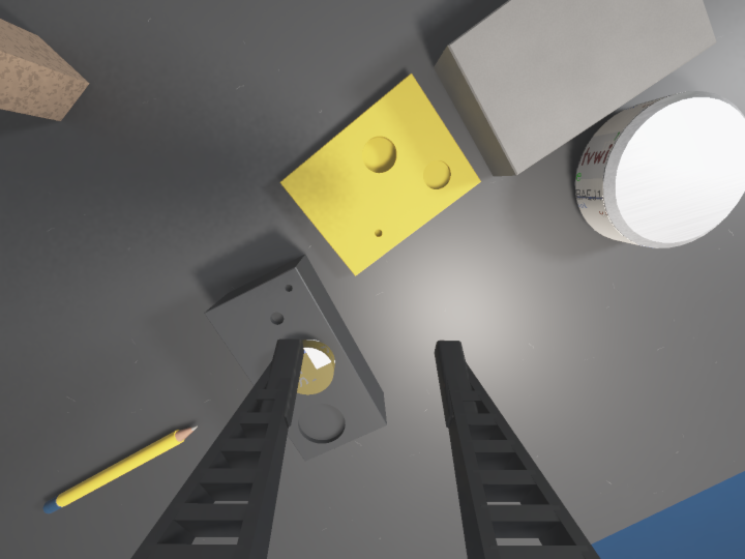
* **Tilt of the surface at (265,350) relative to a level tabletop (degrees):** 0
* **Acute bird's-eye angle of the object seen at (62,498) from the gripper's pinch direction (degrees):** 31
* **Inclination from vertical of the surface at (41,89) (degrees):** 0
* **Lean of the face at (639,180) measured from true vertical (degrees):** 90
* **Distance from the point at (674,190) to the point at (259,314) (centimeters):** 24.6
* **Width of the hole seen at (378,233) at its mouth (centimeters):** 0.5
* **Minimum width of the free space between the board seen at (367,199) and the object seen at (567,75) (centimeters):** 1.0
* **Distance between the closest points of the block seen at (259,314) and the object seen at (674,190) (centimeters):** 17.4
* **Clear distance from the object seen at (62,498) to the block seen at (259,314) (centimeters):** 7.5
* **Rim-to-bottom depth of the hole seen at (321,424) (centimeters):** 0.3
